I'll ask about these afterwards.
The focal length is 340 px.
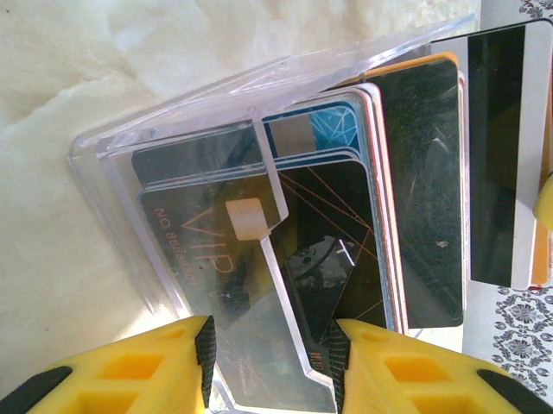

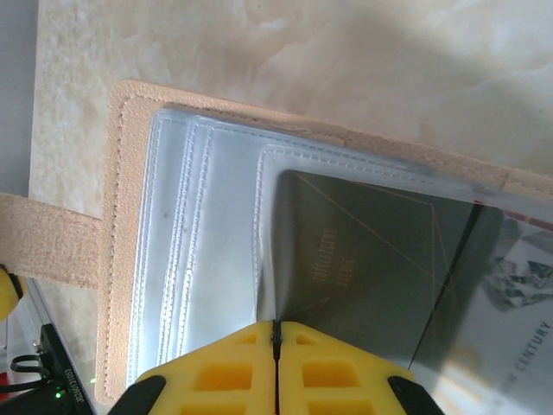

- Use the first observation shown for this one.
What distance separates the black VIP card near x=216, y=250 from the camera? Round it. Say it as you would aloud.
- Eight centimetres.
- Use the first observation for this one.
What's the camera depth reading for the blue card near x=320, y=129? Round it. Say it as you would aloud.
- Seven centimetres.
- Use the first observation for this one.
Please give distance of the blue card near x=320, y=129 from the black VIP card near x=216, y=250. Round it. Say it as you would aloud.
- Four centimetres.
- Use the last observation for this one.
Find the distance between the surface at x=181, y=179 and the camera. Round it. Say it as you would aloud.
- Ten centimetres.
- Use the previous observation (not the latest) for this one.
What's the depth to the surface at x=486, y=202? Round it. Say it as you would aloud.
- Eleven centimetres.
